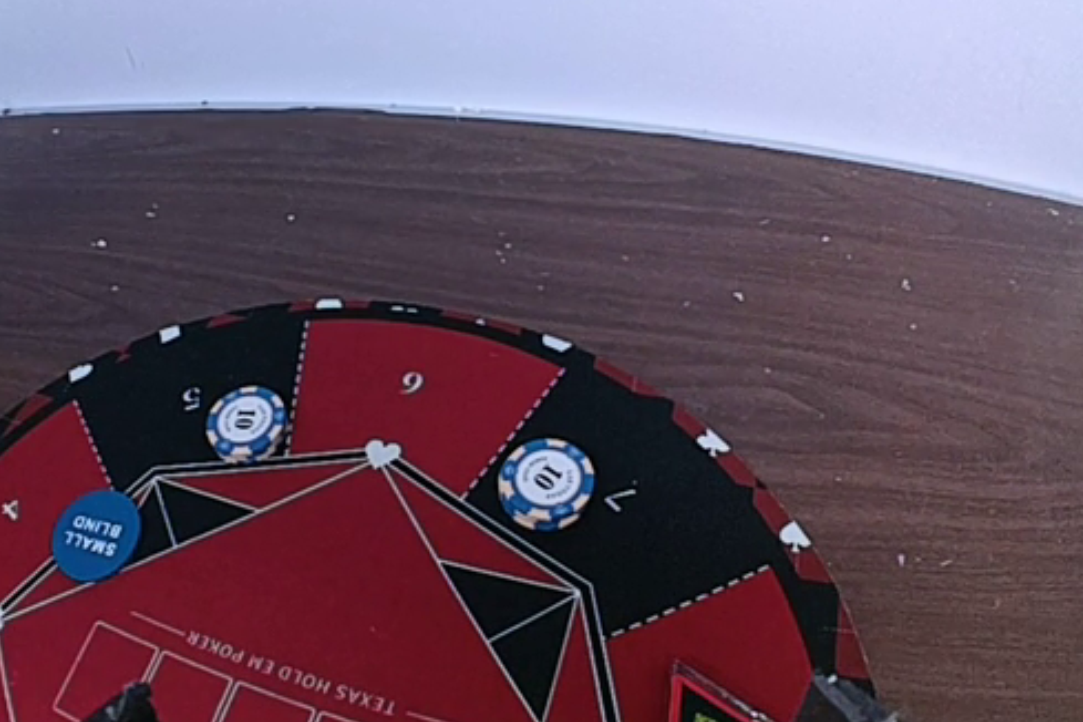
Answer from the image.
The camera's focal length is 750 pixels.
Q1. What distance separates the triangle at x=532, y=650 from the camera? Answer in a sentence.
A1. Relative to the camera, the triangle at x=532, y=650 sits at a depth of 27.6 cm.

Q2. What distance separates the blue button from the camera? Answer in a sentence.
A2. Relative to the camera, the blue button sits at a depth of 31.5 cm.

Q3. What distance separates the chip at x=545, y=477 from the camera? Answer in a sentence.
A3. Relative to the camera, the chip at x=545, y=477 sits at a depth of 31.8 cm.

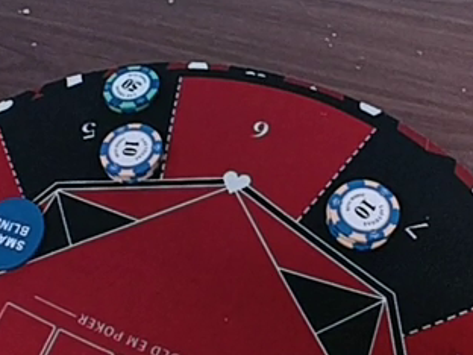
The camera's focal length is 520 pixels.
Q4. What distance separates the chip at x=361, y=208 from the camera? Answer in a sentence.
A4. Relative to the camera, the chip at x=361, y=208 sits at a depth of 28.8 cm.

Q5. What distance separates the triangle at x=328, y=305 from the camera? Answer in a sentence.
A5. Relative to the camera, the triangle at x=328, y=305 sits at a depth of 26.1 cm.

Q6. What distance separates the blue button from the camera? Answer in a sentence.
A6. Relative to the camera, the blue button sits at a depth of 27.2 cm.

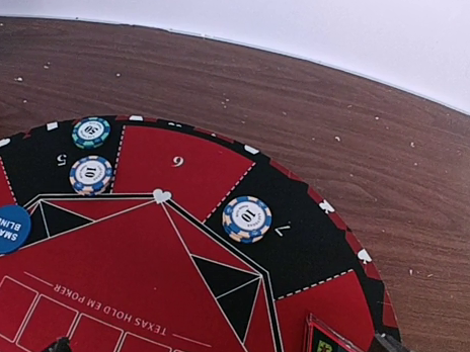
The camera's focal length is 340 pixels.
Q7. What distance separates the chip at x=247, y=213 from the camera? Answer in a sentence.
A7. Relative to the camera, the chip at x=247, y=213 sits at a depth of 29.0 cm.

Q8. What distance separates the blue button from the camera? Answer in a sentence.
A8. Relative to the camera, the blue button sits at a depth of 25.8 cm.

Q9. What distance separates the triangle at x=236, y=303 from the camera? Answer in a sentence.
A9. Relative to the camera, the triangle at x=236, y=303 sits at a depth of 24.8 cm.

